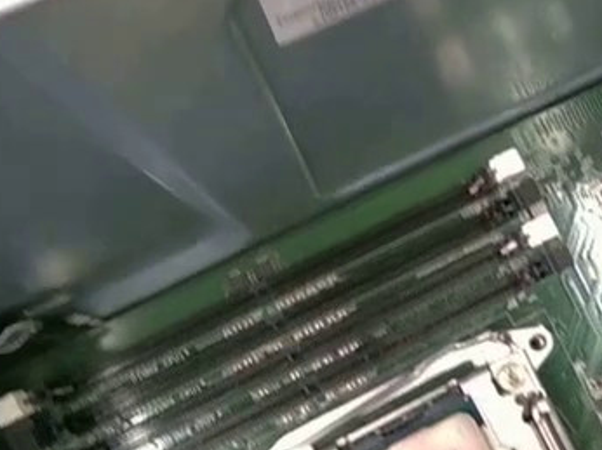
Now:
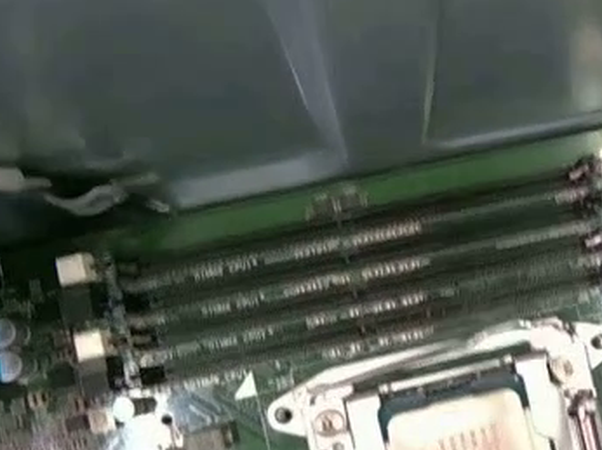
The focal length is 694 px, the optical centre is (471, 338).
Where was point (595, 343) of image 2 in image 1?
[534, 344]
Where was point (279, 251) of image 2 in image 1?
[207, 334]
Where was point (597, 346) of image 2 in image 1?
[537, 347]
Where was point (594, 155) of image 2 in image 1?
[485, 167]
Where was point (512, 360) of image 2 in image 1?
[457, 382]
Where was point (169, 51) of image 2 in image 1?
[24, 204]
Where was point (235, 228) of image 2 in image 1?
[159, 323]
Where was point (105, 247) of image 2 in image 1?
[36, 376]
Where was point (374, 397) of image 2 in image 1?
out of view
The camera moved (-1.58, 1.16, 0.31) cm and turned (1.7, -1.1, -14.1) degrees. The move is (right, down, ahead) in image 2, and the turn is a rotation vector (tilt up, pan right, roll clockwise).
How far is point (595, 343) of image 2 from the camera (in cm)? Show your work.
In image 1: (534, 344)
Lens distortion: small
With the camera's turn undone = (534, 344) rotated by (-1.7, 1.1, 14.1) degrees = (541, 381)
Disparity in x = 541 - 595 = -54 px
Pixels from centre = 541 - 471 = 70 px
Depth = (focal length * move right - pixels from centre * move ahead) / disparity = (694 * (-1.58) - 70 * 0.31) / (-54) = (-1096.52 - 21.7) / (-54) = -1118.22 / (-54) = 20.7 cm
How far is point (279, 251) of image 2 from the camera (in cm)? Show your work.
In image 1: (207, 334)
Lens distortion: small
With the camera's turn undone = (207, 334) rotated by (-1.7, 1.1, 14.1) degrees = (229, 292)
Disparity in x = 229 - 279 = -50 px
Pixels from centre = 229 - 471 = -242 px
Depth = (focal length * move right - pixels from centre * move ahead) / disparity = (694 * (-1.58) - (-242) * 0.31) / (-50) = (-1096.52 - (-75.02)) / (-50) = -1021.5 / (-50) = 20.4 cm
